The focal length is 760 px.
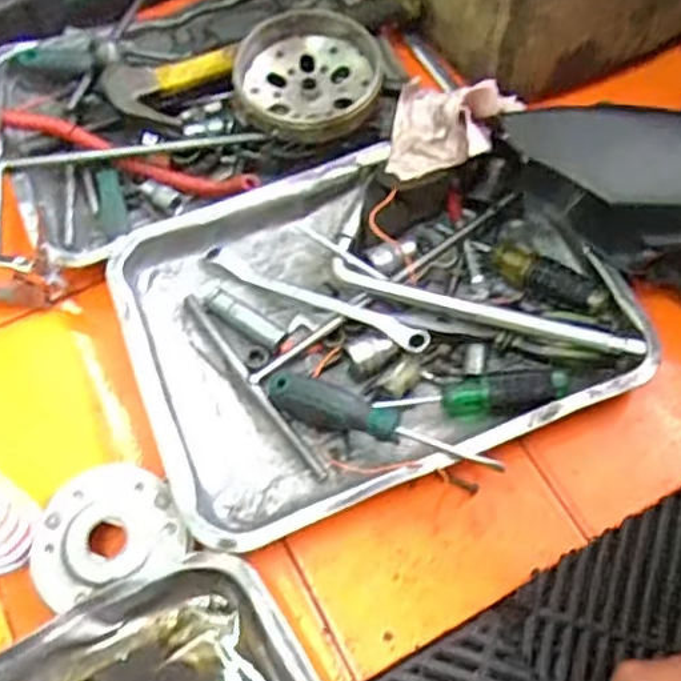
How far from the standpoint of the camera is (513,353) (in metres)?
0.600

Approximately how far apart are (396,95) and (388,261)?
0.180 m

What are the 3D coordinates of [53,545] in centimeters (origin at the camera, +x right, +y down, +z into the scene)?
(-19.9, 14.3, 52.6)

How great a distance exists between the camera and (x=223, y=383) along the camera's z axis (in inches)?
24.30

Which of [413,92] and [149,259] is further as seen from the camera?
[413,92]

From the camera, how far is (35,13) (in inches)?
29.24

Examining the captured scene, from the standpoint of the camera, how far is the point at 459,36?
2.339ft

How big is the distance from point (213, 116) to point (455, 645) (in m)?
0.525

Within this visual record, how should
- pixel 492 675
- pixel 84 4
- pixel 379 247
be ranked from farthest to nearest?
pixel 84 4
pixel 379 247
pixel 492 675

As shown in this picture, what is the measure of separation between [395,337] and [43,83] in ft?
1.475

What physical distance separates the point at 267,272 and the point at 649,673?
411mm

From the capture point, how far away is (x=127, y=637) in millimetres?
514

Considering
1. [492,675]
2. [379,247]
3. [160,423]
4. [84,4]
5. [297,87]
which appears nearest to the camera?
[492,675]

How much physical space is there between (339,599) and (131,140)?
0.467 metres

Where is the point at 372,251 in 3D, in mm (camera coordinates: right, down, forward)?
(27, -75, 633)

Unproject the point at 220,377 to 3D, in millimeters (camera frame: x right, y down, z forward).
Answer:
(-98, 31, 620)

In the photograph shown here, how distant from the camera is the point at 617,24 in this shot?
693 mm

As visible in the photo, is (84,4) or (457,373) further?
(84,4)

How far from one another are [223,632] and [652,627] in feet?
0.986

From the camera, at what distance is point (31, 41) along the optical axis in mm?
748

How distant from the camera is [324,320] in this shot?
24.66 inches

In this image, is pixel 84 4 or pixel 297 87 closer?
pixel 297 87

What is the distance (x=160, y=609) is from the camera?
20.31 inches
